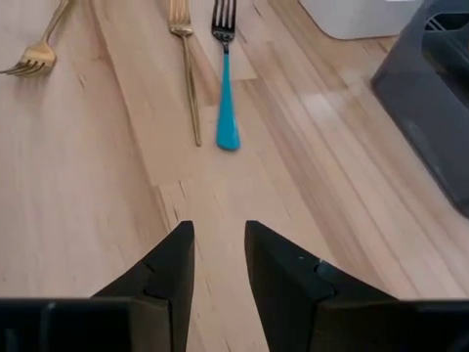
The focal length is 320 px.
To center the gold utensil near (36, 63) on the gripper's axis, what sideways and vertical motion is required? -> Move 14.7 centimeters to the left and 5.2 centimeters up.
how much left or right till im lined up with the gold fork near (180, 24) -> Just about 2.7 centimeters to the left.
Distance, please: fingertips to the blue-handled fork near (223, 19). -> roughly 31.0 centimeters
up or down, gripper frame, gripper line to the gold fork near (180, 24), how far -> Roughly 8.9 centimeters up.
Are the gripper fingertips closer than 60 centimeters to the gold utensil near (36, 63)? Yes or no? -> Yes
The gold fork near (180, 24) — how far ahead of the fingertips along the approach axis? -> Around 27.4 centimeters to go.
